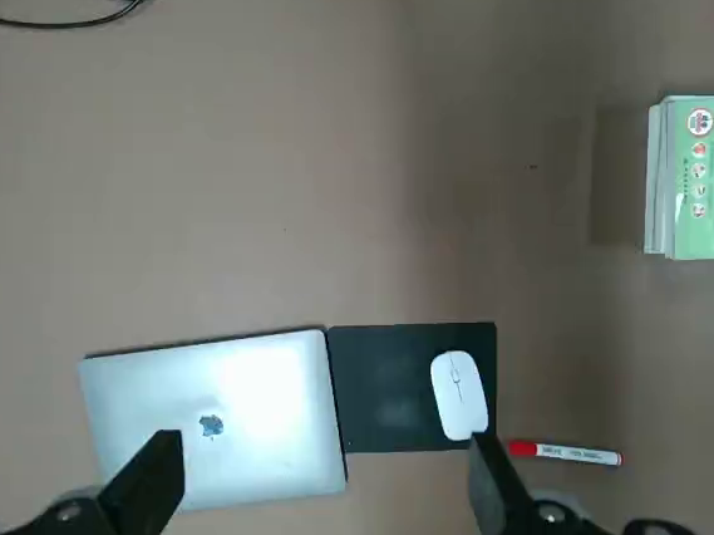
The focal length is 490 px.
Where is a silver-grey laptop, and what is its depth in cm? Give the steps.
Pixel: (249, 402)
Opposite edges: (94, 440), (335, 409)
Size in the image = √((335 − 94)² + (440 − 409)²) = 243 px
Real size ≈ 30.4 cm
Depth = focal length × real size ÷ size in the image = 490 × 30.4 ÷ 243 = 61.3 cm
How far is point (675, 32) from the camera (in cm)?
55.8
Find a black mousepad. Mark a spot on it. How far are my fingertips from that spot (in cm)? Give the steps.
Where the fingertips would meet: at (330, 438), depth ≈ 15.6 cm
Black mousepad: at (380, 362), depth ≈ 59.9 cm
Ahead = object depth − fingertip depth = 59.9 − 15.6 = 44.3 cm
Right of the fingertips ≈ 3.9 cm
Down from the fingertips ≈ 4.9 cm
Distance = √(ahead² + right² + down²) = √(44.3² + 3.9² + 4.9²) = 44.7 cm
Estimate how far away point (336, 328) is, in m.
0.59
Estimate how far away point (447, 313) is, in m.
0.59
